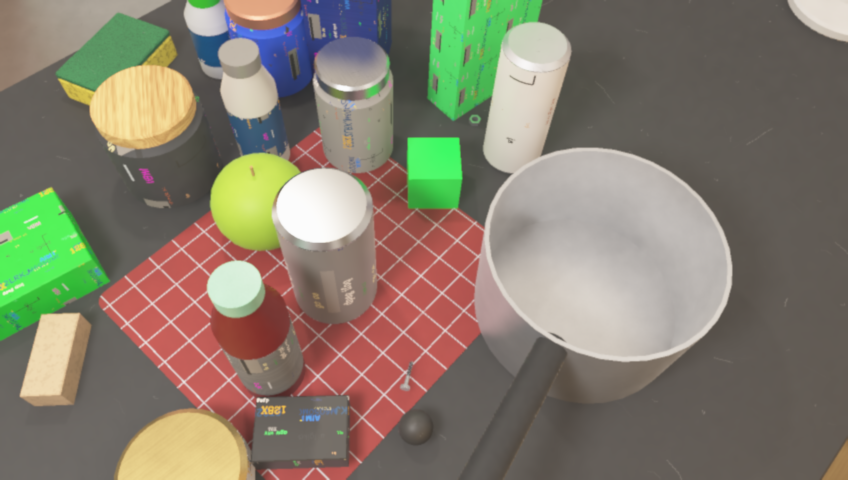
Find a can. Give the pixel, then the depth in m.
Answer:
[328, 243], 0.417 m

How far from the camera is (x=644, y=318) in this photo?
52.8 cm

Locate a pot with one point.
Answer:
[590, 285]

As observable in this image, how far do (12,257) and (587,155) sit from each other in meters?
0.441

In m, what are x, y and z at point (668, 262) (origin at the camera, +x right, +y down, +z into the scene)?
(0.198, 0.018, 0.536)

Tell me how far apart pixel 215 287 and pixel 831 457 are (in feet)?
1.472

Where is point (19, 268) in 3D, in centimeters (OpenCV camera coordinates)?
(-30.2, 2.1, 49.3)

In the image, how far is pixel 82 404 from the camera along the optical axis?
0.481 metres

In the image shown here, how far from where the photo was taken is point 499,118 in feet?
1.806

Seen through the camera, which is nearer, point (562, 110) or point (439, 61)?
point (439, 61)

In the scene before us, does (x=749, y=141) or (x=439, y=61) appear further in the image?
(x=749, y=141)

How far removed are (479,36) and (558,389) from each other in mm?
298

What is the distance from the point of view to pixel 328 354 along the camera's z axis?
0.507 metres

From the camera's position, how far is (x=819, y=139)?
63.9cm

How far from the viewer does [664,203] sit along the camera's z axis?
509 millimetres

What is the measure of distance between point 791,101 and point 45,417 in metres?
0.721

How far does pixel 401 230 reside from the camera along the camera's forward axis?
1.860ft

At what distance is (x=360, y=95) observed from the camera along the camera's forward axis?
0.510 meters
